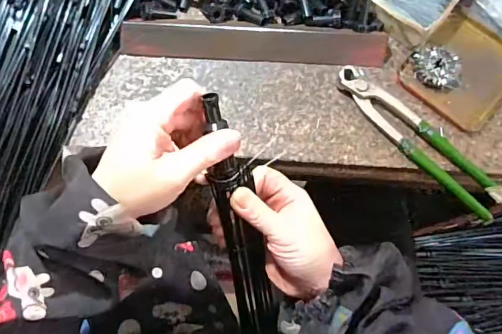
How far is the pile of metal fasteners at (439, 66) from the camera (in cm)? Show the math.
Opposite edges: (413, 68), (461, 68)
True span ≈ 5.3 cm
Span in the image = 461 − 413 = 48 px
Focal length ≈ 430 px
Depth = focal length × true span / span in the image = 430 × 5.3 / 48 = 47.5 cm
